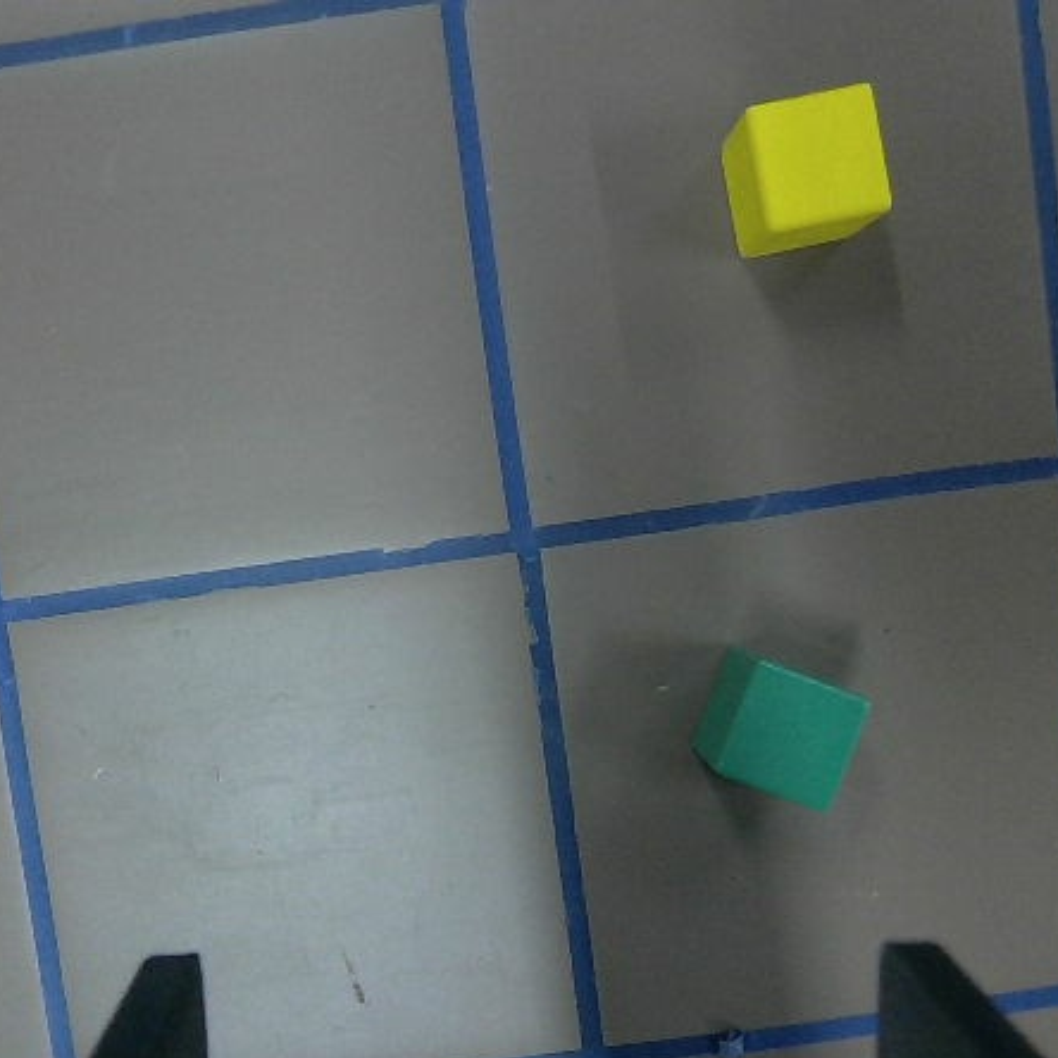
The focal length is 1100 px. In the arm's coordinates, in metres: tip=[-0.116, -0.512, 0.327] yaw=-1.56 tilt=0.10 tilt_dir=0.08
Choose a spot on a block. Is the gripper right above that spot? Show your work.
Block: pixel (804, 160)
Where the gripper would land: (487, 691)
Error right in the picture: about 0.126 m
Error up in the picture: about 0.211 m
Picture right, in the arm's axes = (cos(yaw), sin(yaw)) = (cos(-1.56), sin(-1.56)) = (0.011, -1.000)
Picture up, in the arm's axes = (-sin(yaw), cos(yaw)) = (1.000, 0.011)
Move = error right * picture right + error up * picture up = 0.126 * (0.011, -1.000) + 0.211 * (1.000, 0.011) = (0.212, -0.124) m
New position = tip + move = (-0.116, -0.512) + (0.212, -0.124) = (0.096, -0.636) m
Distance to move = sqrt(0.212^2 + (-0.124)^2) = 0.246 m
Lined up (within 0.02 m)? 0.246 >= 0.02, so no
